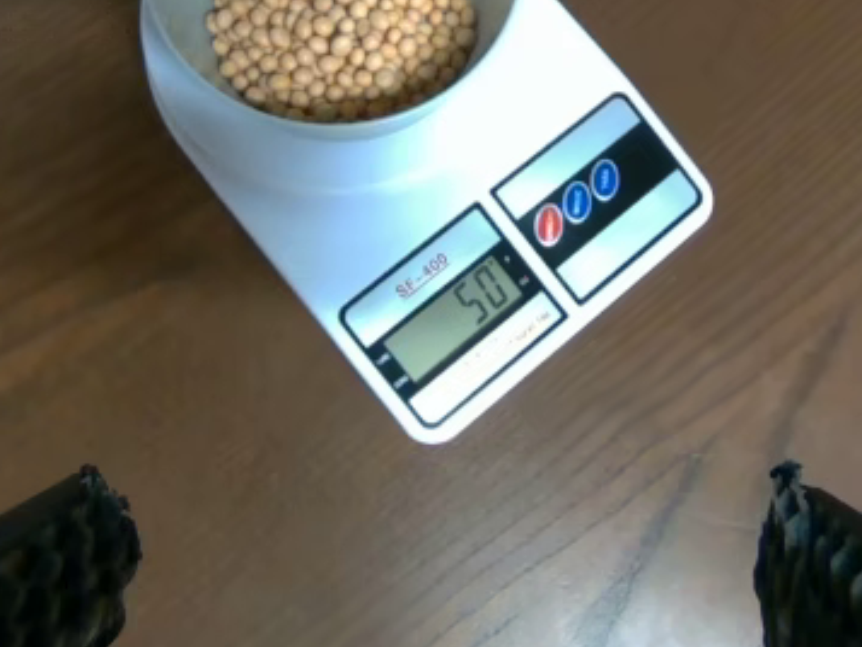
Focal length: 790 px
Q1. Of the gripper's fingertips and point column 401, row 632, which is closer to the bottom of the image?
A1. point column 401, row 632

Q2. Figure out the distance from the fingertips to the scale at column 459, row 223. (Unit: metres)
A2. 0.204

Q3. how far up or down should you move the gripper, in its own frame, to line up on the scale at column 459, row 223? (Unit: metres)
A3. down: 0.048

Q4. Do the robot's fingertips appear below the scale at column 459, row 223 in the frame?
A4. yes

